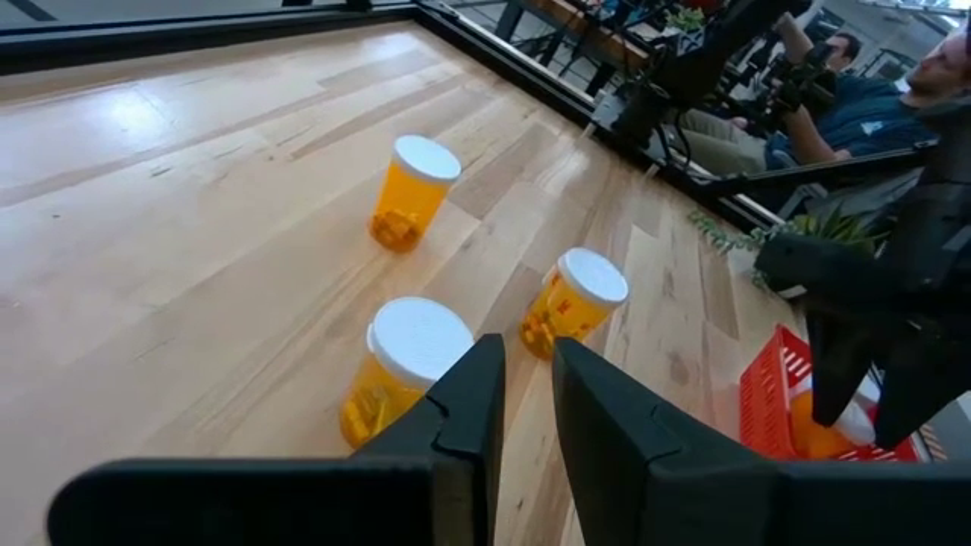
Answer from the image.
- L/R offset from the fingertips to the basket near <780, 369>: Right: 20 cm
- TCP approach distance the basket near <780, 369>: 21 cm
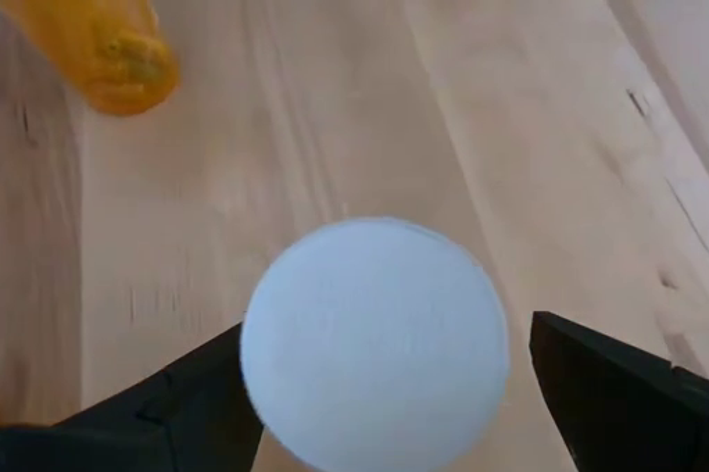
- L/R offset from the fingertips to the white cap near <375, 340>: Left: 1 cm
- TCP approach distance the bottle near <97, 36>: 6 cm
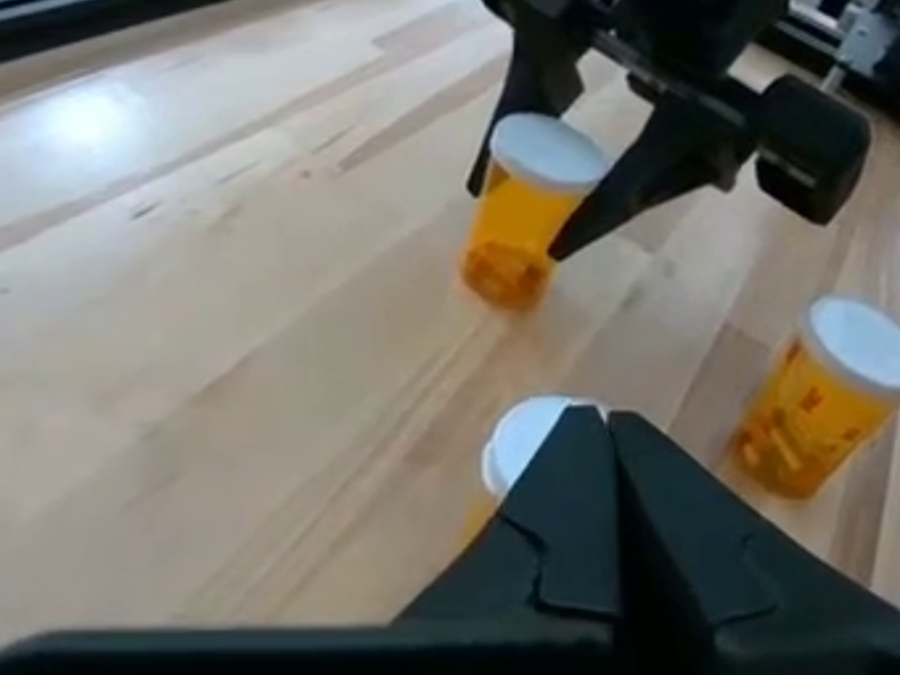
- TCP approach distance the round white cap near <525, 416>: 10 cm
